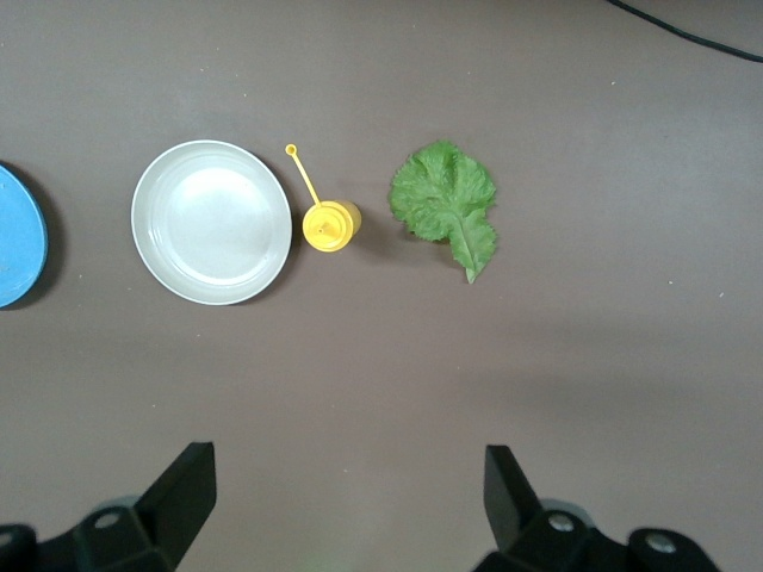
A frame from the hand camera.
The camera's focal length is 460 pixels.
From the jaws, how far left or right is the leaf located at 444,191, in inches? right: 3.4
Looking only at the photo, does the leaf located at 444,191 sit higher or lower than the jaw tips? higher
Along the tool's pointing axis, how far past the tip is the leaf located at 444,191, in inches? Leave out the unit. 15.7
